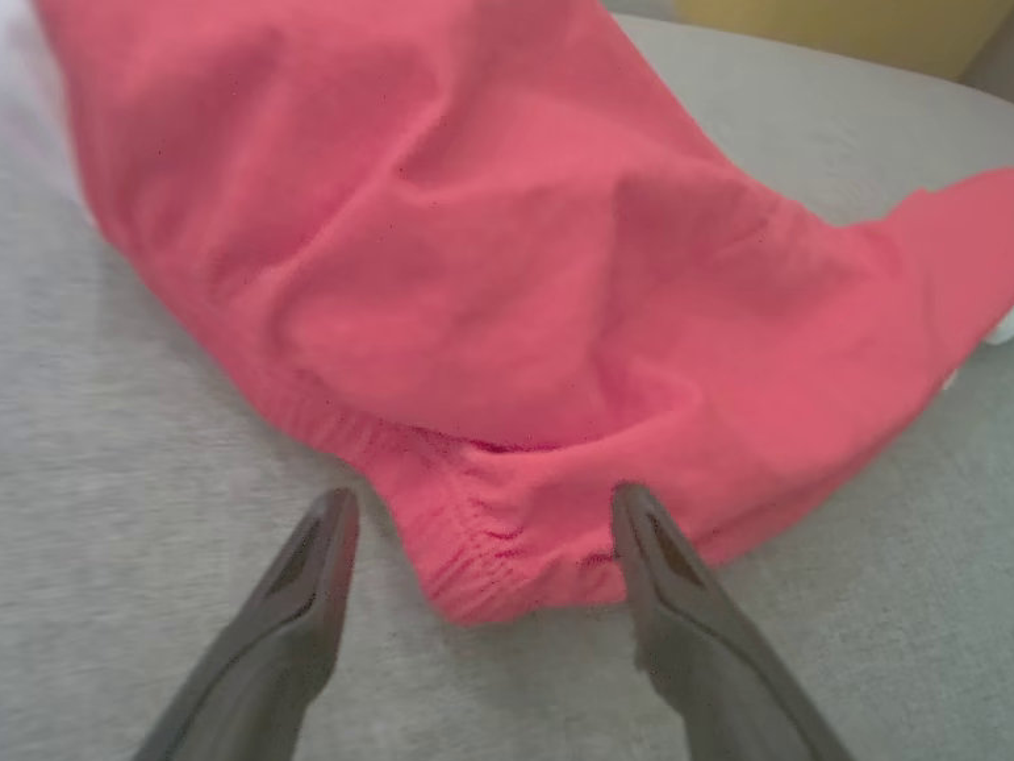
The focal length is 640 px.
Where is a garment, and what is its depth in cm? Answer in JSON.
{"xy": [508, 298], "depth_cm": 12.2}
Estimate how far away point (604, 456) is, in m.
0.121
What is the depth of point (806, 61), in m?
0.411
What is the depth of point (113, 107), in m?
0.113
